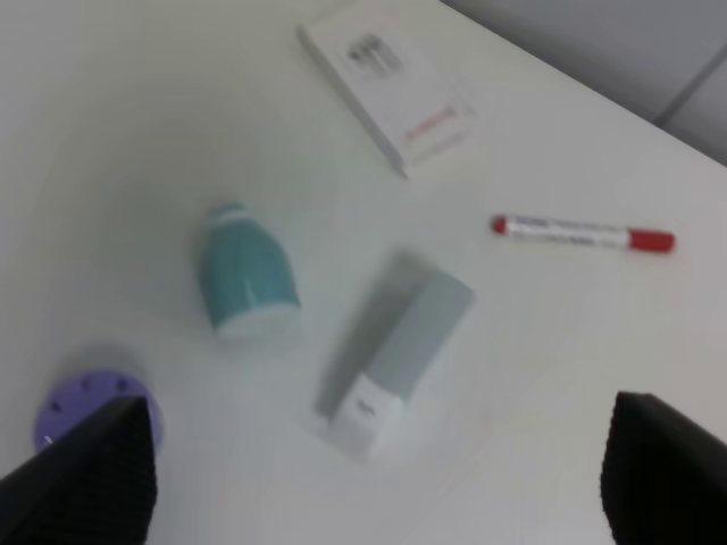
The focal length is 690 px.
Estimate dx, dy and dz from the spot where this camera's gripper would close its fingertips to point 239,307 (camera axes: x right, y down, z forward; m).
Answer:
(-0.083, -0.008, 0.321)

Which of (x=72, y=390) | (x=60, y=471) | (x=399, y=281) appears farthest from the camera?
(x=399, y=281)

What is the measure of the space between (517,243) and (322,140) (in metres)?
0.183

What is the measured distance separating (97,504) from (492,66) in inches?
22.94

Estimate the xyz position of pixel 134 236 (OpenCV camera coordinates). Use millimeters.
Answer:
(-180, -29, 540)

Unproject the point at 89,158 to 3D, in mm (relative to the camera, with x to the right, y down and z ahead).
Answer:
(-222, -92, 559)

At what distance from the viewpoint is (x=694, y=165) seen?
59.9 centimetres

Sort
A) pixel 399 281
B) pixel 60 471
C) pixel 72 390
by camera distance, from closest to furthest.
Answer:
pixel 60 471
pixel 72 390
pixel 399 281

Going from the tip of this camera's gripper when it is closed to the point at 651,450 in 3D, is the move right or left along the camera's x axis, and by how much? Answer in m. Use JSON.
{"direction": "right", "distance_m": 0.040}

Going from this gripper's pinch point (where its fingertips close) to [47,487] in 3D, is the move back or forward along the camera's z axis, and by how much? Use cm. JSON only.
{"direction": "back", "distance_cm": 3.3}

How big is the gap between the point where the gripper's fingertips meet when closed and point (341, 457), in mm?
393

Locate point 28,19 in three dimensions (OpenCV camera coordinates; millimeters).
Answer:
(-289, -217, 598)

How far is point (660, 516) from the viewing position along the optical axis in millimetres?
102

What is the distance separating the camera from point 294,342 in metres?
0.523

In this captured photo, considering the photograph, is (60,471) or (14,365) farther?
(14,365)

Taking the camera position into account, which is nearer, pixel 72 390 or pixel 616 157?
pixel 72 390

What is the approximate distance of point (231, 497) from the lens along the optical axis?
485 mm

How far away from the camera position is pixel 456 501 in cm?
49.8

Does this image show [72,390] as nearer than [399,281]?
Yes

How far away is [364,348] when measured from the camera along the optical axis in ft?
1.725

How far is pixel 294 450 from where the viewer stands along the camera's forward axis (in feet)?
1.635

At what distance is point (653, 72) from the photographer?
0.617 meters

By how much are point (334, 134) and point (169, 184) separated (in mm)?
141

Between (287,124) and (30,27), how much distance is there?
9.31 inches

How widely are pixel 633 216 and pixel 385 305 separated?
0.732ft

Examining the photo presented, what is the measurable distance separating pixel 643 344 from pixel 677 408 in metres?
0.053

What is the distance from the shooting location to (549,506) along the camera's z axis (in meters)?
0.501
